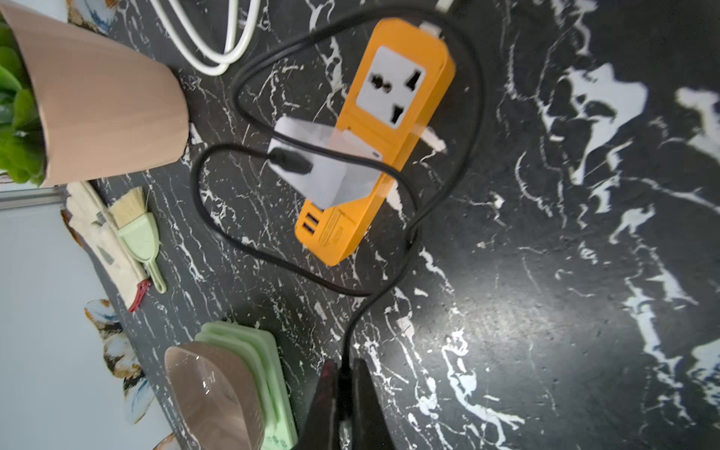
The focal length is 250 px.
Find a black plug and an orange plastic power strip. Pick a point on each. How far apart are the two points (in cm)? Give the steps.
Black plug: at (291, 161), depth ~ 12.2 cm
Orange plastic power strip: at (331, 230), depth ~ 20.0 cm
Offset across the image ~ 3.4 cm
Depth offset = 20.0 - 12.2 = 7.8 cm
Total distance = sqrt(offset across the image**2 + depth offset**2) = sqrt(3.4**2 + 7.8**2) = 8.5 cm
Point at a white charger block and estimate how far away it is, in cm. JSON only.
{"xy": [336, 183], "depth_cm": 12.7}
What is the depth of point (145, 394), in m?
0.638
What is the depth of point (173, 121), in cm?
26.7
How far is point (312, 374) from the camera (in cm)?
29.9
